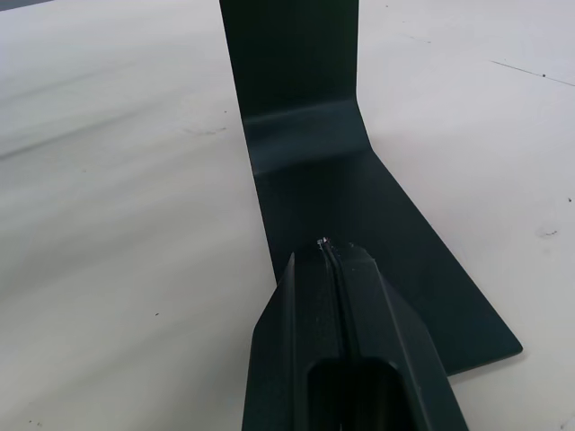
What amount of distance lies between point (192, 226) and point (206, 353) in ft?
0.151

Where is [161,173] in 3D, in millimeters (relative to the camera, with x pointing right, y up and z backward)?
(-54, 17, -149)

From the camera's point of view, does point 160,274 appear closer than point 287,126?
Yes

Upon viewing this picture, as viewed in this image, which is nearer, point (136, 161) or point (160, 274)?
point (160, 274)

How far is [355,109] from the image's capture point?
0.141 meters

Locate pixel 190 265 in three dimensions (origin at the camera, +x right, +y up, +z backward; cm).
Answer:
(-3.1, -1.6, -11.2)

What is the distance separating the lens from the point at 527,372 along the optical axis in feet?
0.270

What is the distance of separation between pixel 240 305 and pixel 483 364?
0.207 feet

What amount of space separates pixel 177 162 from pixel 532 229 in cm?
13.6

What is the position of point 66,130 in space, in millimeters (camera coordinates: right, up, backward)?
(-121, 45, -191)

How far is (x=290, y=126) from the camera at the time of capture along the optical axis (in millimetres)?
137

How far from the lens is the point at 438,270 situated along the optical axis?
0.324 ft

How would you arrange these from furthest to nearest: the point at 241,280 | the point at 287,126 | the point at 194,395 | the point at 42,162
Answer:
the point at 42,162, the point at 287,126, the point at 241,280, the point at 194,395

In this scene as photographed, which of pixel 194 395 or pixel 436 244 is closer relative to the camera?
pixel 194 395

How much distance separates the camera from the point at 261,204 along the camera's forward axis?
0.121 metres

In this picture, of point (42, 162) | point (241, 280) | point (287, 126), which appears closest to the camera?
point (241, 280)

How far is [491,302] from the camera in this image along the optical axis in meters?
0.095

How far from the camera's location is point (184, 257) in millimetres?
114

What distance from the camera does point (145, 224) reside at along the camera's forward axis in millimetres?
127

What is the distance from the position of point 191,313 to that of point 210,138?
89 millimetres

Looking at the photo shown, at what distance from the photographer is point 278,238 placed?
11.1 cm

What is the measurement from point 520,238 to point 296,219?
2.79 inches

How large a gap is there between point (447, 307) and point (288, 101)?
0.297 ft
